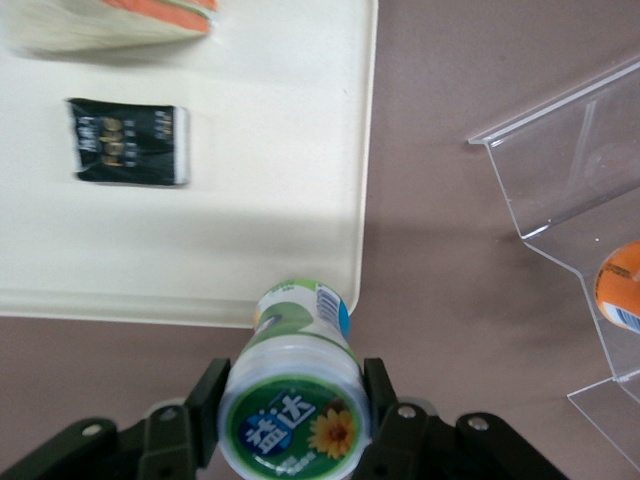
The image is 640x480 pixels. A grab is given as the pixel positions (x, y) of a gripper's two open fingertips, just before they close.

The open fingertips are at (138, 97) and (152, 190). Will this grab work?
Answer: Yes

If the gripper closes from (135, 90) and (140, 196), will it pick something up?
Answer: Yes

